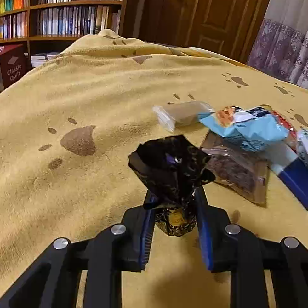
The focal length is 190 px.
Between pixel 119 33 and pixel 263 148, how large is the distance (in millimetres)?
1147

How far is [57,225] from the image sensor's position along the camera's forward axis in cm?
12.4

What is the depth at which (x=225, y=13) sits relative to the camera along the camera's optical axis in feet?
3.223

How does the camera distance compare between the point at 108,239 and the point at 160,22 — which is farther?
the point at 160,22

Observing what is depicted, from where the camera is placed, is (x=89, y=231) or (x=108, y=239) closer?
(x=108, y=239)

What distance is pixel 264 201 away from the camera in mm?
168

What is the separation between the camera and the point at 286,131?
150mm

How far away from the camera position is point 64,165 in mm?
158

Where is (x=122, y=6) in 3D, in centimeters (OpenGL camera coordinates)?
(-21.4, 84.8, -87.8)

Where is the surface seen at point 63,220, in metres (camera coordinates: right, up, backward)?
(-0.069, -0.050, -0.128)

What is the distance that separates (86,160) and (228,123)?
151 mm

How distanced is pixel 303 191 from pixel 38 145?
0.930ft

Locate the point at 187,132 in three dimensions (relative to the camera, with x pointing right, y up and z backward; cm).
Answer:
(3.9, 2.5, -22.6)

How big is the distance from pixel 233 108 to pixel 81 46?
12.13 inches

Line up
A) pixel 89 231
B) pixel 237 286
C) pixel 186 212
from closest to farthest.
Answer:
pixel 237 286 < pixel 186 212 < pixel 89 231

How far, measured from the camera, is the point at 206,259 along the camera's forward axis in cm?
6.6

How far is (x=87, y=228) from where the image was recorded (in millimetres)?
129

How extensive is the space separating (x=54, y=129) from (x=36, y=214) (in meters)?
0.094

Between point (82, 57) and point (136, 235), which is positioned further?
point (82, 57)

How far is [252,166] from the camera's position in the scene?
0.599ft

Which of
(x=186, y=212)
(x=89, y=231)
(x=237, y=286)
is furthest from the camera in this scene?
(x=89, y=231)

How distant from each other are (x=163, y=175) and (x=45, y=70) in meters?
0.280

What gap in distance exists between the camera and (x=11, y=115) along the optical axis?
17.8cm
